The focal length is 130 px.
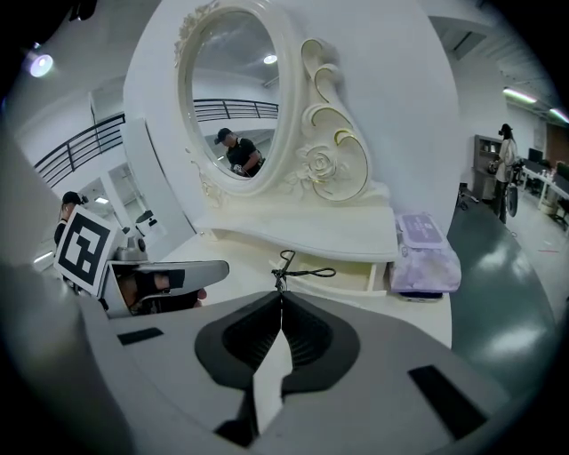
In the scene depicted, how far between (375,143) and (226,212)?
0.55 metres

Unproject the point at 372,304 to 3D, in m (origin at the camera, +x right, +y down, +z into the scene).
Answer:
(0.103, 0.090, 0.124)

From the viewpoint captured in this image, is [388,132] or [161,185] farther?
[161,185]

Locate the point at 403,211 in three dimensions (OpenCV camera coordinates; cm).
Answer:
(23.6, -2.9, 20.9)

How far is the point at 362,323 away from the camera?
0.168 feet

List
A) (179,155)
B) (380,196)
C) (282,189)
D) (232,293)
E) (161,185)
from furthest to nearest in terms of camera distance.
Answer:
(161,185) → (179,155) → (282,189) → (232,293) → (380,196)

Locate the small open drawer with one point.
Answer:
[381,276]

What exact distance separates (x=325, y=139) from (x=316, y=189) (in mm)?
101

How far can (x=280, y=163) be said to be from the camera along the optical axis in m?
0.28

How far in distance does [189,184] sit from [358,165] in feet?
3.04

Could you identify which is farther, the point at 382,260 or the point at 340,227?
the point at 340,227

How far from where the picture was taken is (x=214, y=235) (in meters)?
0.51

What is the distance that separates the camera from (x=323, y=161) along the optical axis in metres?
0.22

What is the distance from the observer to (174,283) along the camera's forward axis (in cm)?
10.8

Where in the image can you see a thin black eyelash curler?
[297, 272]

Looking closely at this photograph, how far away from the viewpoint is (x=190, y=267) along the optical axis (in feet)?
0.40

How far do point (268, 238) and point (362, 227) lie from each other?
16.8cm

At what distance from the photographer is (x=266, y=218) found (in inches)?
13.49

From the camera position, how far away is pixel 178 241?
1.16 m
